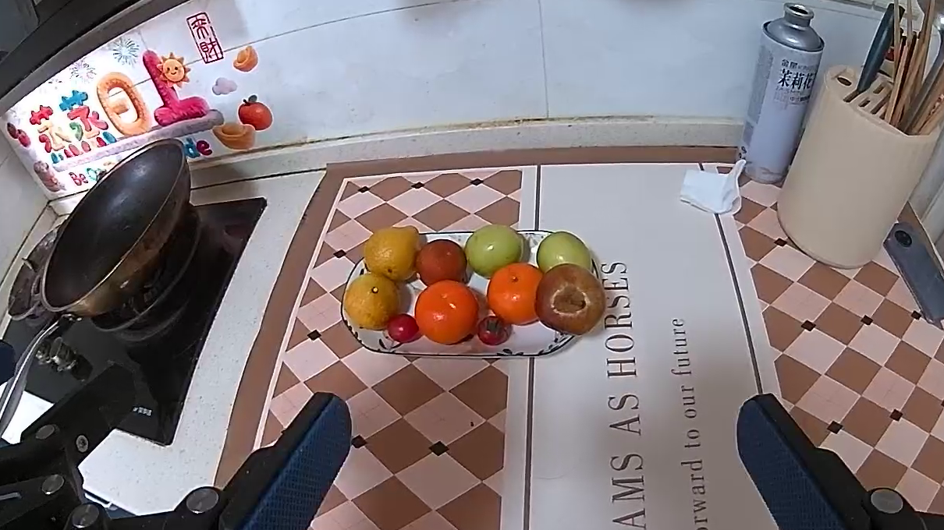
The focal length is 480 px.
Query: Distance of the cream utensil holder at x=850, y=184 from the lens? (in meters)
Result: 0.439 m
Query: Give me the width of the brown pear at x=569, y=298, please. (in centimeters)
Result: 6.3 cm
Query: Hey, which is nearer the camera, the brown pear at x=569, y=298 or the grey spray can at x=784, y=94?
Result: the brown pear
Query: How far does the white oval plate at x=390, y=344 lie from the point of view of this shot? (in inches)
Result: 19.0 in
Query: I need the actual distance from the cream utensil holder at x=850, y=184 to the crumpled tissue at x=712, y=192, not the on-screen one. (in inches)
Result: 7.7 in
